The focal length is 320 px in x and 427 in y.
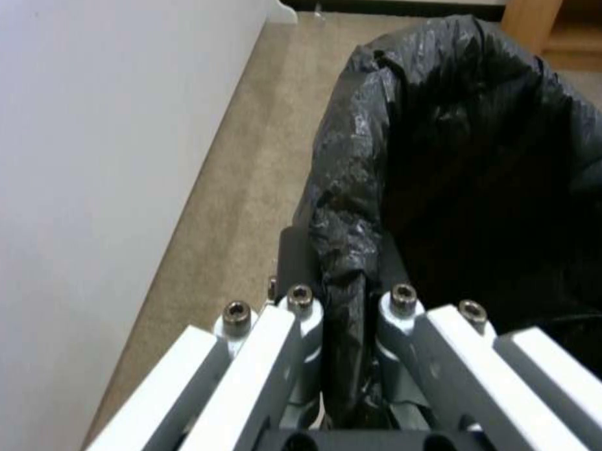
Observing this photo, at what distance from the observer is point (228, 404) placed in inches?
2.53

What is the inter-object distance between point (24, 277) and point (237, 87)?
0.800 meters

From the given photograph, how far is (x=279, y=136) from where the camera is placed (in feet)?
2.960

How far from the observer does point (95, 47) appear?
0.432m

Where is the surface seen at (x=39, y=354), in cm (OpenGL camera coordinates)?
(-31.5, -11.6, -37.9)

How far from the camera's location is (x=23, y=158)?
0.345 metres

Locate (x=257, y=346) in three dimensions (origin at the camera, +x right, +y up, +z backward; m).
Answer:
(-0.010, -0.022, -0.078)

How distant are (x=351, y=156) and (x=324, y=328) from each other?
0.048 m

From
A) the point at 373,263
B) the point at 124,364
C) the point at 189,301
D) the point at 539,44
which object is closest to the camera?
the point at 373,263

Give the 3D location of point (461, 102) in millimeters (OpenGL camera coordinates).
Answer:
(84, 49, -164)

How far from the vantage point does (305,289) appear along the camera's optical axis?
0.099m

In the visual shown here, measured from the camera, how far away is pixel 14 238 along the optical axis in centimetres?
34.1

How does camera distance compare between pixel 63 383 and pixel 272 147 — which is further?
pixel 272 147

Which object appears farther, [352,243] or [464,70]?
[464,70]

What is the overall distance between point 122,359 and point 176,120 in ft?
1.192

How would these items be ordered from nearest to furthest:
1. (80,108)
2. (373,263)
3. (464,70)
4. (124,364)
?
(373,263), (464,70), (80,108), (124,364)

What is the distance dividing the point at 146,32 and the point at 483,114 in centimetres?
56.6

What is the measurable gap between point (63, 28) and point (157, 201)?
27.4 cm

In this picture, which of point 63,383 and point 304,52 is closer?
point 63,383

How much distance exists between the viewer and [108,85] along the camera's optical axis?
1.511 ft

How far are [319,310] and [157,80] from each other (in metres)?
0.602

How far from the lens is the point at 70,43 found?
39.3 centimetres

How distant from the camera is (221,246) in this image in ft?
2.236
